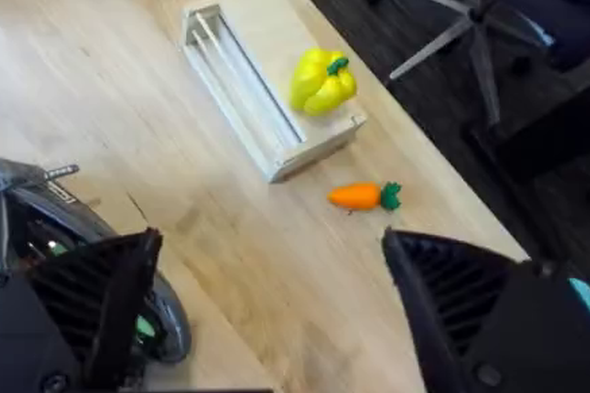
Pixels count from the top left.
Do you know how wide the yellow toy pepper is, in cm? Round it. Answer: About 6 cm
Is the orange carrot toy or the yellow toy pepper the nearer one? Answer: The yellow toy pepper
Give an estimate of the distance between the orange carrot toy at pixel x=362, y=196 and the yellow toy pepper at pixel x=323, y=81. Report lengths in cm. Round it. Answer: About 13 cm
